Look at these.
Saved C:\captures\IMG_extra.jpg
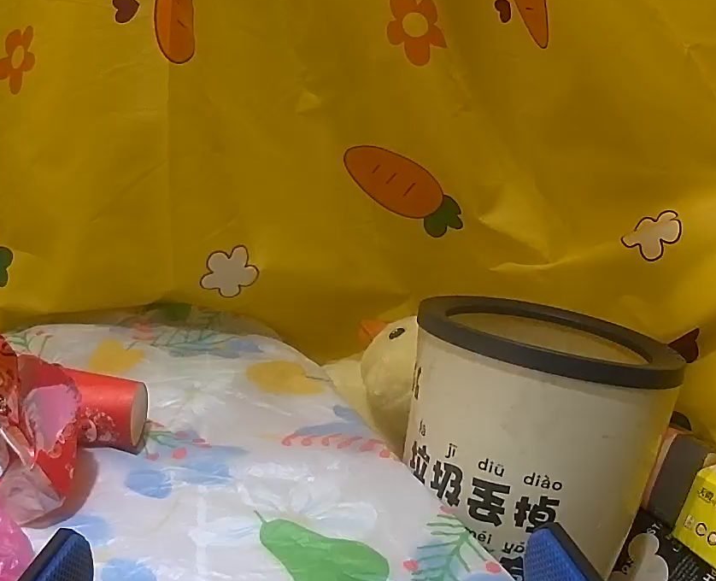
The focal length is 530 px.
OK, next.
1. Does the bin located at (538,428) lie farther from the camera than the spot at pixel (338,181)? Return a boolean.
false
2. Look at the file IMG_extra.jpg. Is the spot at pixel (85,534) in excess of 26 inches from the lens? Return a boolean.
false
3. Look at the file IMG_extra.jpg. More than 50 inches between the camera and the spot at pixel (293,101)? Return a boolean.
false
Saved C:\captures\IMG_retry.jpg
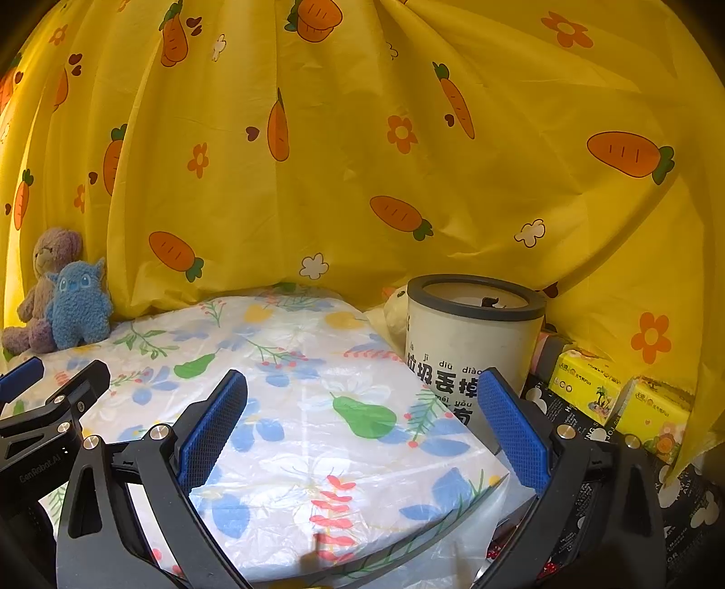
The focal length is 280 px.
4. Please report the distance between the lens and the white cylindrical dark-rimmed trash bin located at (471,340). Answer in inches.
12.4
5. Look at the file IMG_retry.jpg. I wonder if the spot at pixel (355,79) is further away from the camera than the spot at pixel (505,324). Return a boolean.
true
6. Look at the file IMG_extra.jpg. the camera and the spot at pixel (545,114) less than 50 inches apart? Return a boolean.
true
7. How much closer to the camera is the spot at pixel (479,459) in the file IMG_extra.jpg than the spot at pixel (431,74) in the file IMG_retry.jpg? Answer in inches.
4.5
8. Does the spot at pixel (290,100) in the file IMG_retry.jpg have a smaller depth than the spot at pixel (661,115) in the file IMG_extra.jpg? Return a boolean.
false
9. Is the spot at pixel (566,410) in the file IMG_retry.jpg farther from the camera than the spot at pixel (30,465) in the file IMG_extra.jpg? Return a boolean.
true
